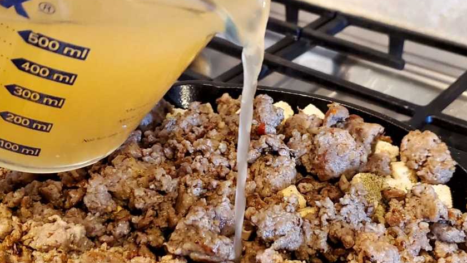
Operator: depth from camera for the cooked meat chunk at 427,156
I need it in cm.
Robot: approx. 48.0 cm
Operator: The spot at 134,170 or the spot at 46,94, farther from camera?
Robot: the spot at 134,170
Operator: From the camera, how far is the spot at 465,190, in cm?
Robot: approx. 48.1 cm
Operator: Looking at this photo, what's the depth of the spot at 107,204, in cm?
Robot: approx. 45.9 cm
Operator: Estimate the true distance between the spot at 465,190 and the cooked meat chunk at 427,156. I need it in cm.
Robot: approx. 2.5 cm
